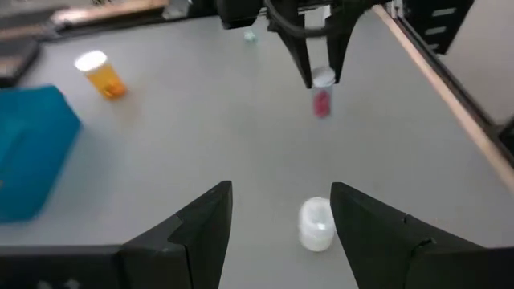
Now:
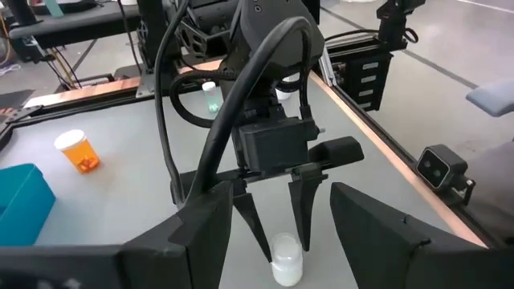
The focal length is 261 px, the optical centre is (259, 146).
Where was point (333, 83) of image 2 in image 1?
[399, 15]
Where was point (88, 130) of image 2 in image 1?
[113, 52]
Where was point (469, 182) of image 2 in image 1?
out of view
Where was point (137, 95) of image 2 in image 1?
[165, 15]
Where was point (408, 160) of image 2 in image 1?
[485, 123]
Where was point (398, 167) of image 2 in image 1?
[469, 130]
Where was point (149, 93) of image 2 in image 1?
[178, 13]
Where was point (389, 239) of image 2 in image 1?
on the gripper
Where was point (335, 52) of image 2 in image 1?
out of view
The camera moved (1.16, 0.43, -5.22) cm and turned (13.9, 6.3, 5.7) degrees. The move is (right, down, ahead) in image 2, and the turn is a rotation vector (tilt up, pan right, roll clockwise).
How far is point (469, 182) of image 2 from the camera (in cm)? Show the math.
In image 1: out of view, so can't triangulate
Depth ~ 31.7 cm
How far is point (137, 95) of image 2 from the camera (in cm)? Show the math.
In image 1: (165, 15)
Lens distortion: small
Without the rotation = (165, 15) rotated by (-13.9, -6.3, -5.7) degrees = (131, 93)
Shift in x = 131 - 137 = -6 px, too small to triangulate
Depth ~ 62.6 cm
